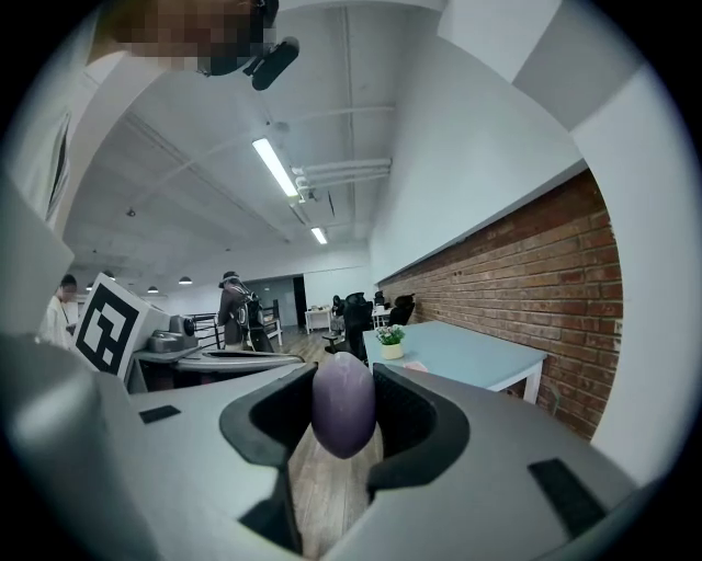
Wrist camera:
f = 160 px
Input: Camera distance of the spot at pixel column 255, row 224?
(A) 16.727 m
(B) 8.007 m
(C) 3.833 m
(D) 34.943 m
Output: C
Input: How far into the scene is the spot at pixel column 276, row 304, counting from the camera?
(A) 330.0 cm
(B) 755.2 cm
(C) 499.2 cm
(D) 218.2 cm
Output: C
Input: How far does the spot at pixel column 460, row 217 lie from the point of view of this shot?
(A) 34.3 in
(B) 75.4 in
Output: A
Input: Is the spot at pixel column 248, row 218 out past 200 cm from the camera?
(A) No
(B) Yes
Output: B
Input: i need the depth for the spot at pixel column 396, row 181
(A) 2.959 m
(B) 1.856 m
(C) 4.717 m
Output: B
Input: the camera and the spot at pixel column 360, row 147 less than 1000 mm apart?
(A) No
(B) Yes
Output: A
